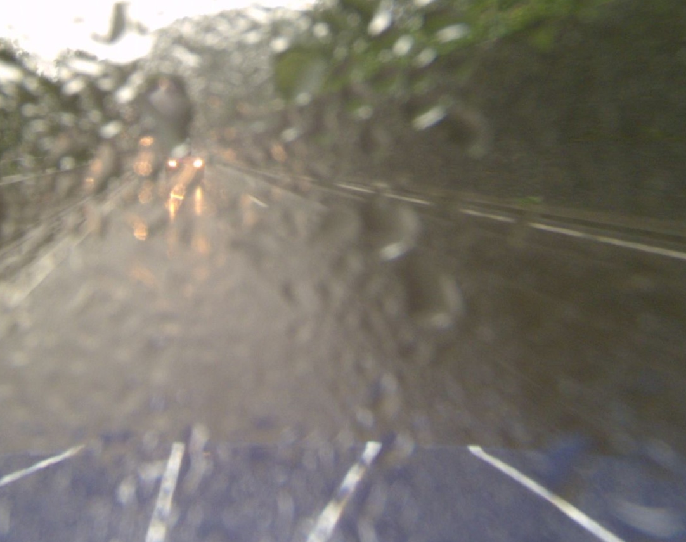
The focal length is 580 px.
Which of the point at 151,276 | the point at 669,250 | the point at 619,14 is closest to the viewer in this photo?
the point at 151,276

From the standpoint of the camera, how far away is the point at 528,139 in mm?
14835

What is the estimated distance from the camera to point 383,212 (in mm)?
14578

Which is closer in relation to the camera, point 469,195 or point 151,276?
point 151,276

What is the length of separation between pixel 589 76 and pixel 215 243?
8.99m

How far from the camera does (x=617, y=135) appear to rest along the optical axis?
484 inches

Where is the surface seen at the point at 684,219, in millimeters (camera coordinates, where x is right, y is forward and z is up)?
(4942, 10641, 944)

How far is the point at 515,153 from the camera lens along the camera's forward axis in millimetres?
15238

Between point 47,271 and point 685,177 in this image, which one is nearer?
point 47,271

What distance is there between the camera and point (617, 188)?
12.0 meters

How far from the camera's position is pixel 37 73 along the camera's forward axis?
6312cm

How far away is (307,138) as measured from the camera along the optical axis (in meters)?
36.0

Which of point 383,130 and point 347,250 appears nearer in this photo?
point 347,250

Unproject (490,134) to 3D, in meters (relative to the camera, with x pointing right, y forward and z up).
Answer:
(3.66, 16.50, 3.67)

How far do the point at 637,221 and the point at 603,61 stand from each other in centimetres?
388

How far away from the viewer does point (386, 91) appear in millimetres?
24860

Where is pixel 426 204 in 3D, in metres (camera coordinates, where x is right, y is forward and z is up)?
(1.98, 16.32, 1.81)

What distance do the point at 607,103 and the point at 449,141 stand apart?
606 cm

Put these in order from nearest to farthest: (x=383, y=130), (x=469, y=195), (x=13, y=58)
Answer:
(x=469, y=195) → (x=383, y=130) → (x=13, y=58)

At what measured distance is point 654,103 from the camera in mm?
11751

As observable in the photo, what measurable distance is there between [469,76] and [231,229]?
36.8 ft

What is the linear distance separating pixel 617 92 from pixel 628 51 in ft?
2.81

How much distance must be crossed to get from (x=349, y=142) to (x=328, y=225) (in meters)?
16.6
